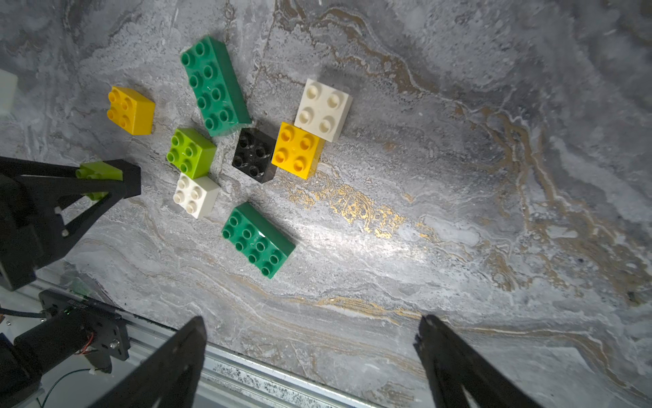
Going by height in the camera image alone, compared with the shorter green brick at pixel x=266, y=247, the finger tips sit lower.
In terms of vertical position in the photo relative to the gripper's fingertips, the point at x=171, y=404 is further down.
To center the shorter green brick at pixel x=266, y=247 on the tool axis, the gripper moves 1.8 inches to the left and 1.4 inches down.
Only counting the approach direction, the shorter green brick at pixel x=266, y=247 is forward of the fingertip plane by 3.9 inches.
